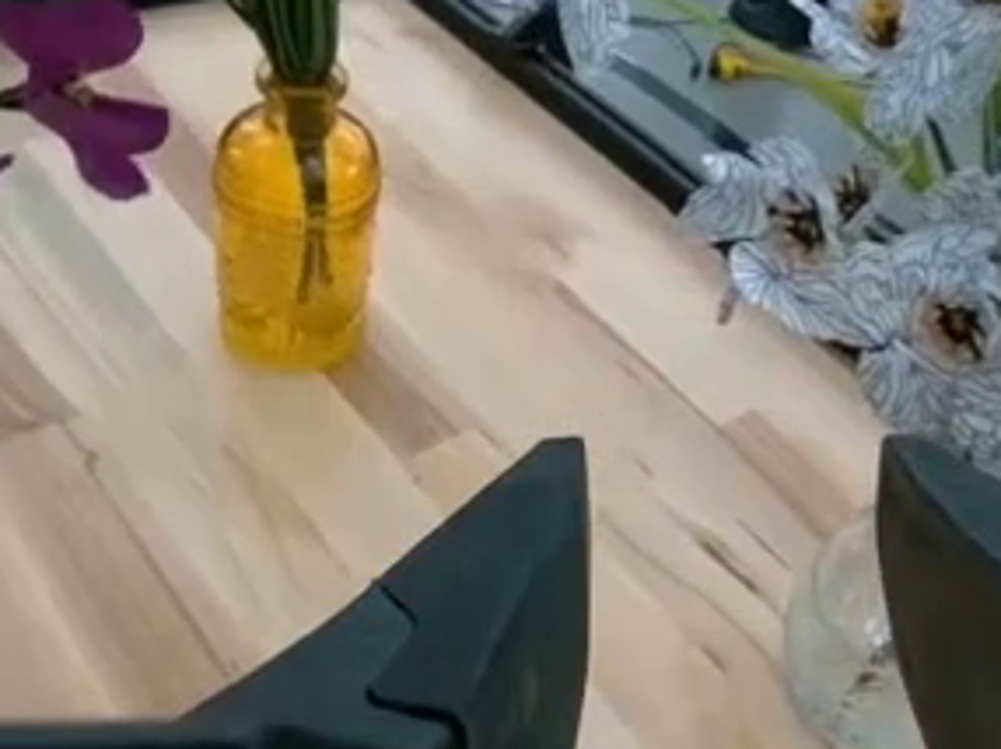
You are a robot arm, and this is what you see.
What does the yellow vase @ <299, 145> measure across? A rough figure will do.
6 cm.
How far does the yellow vase @ <299, 145> lie from the point of view of this shot? A rough figure will do.
44 cm.
